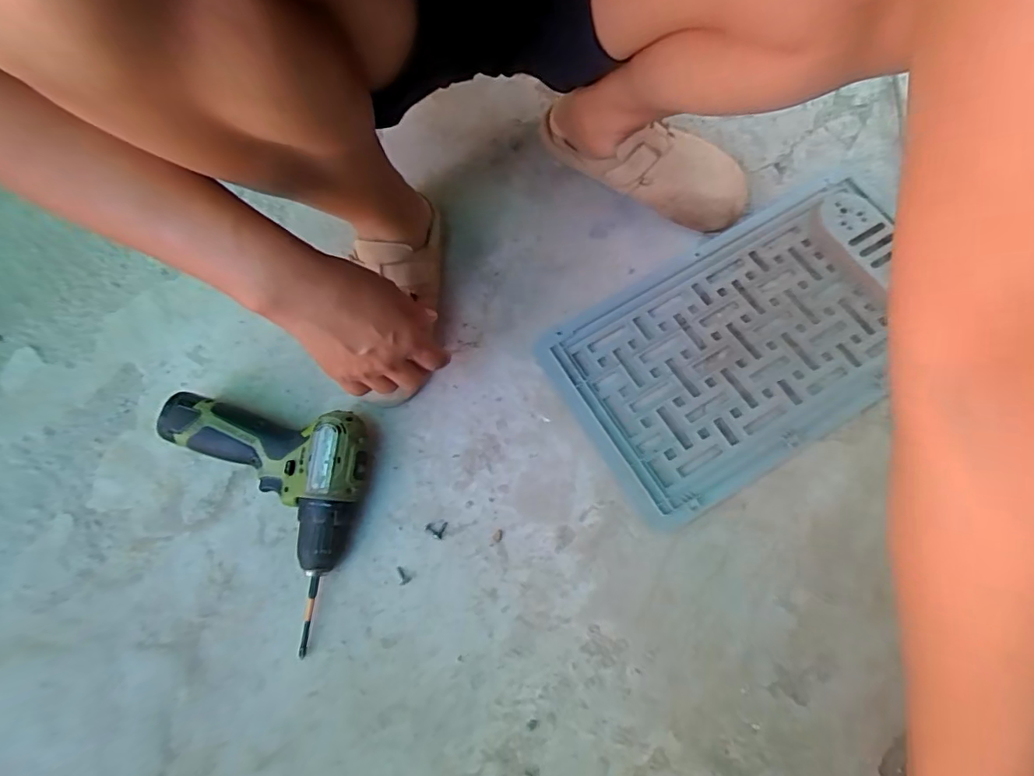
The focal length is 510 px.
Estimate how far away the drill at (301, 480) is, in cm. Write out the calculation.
Endpoints: (160, 409), (308, 646)
Real span ≈ 25.2 cm
Apparent span = √((308 - 160)² + (646 - 409)²) = 279 px
Depth = focal length · real span / apparent span = 510 · 25.2 / 279 = 46.1 cm
